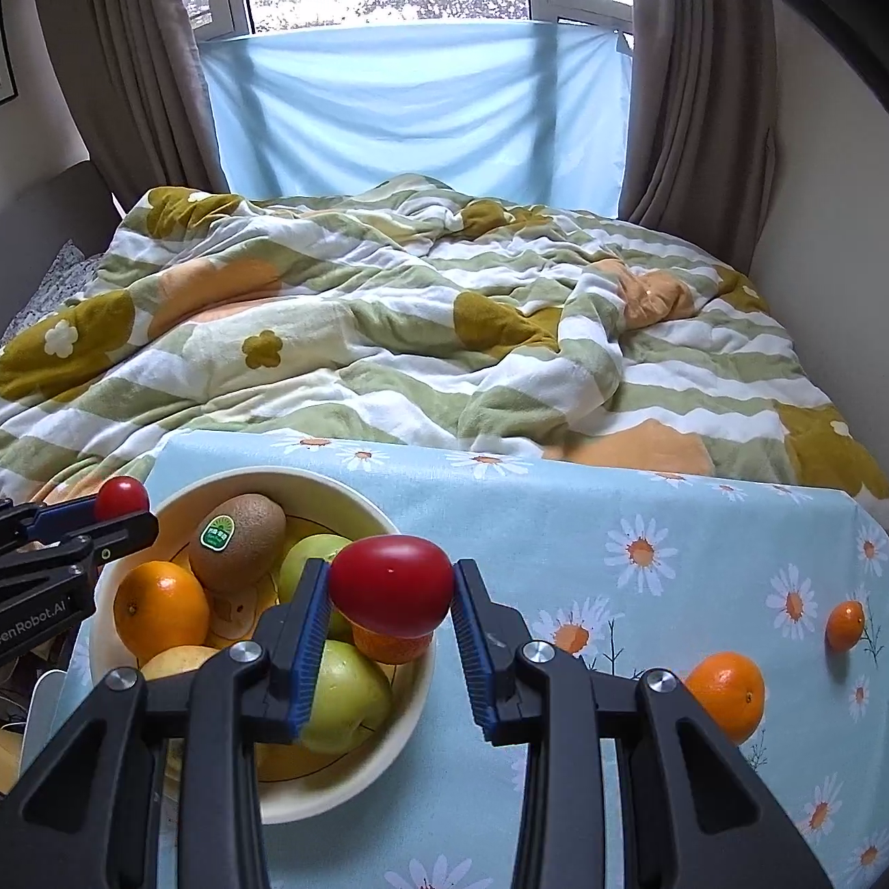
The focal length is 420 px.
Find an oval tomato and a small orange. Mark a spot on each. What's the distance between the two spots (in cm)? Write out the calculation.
Oval tomato: at (392, 585), depth: about 10.5 cm
Small orange: at (160, 606), depth: about 18.1 cm
Gap in the image plane: about 12.1 cm
Depth gap = 18.1 - 10.5 = 7.6 cm
Distance = sqrt(gap in the image plane^2 + depth gap^2) = sqrt(12.1^2 + 7.6^2) = 14.3 cm
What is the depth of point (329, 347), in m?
0.61
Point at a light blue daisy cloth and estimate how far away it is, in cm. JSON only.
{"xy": [634, 572], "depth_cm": 21.8}
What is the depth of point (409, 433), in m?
0.49
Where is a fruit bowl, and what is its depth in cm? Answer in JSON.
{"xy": [301, 785], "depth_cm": 15.6}
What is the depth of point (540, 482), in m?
0.26
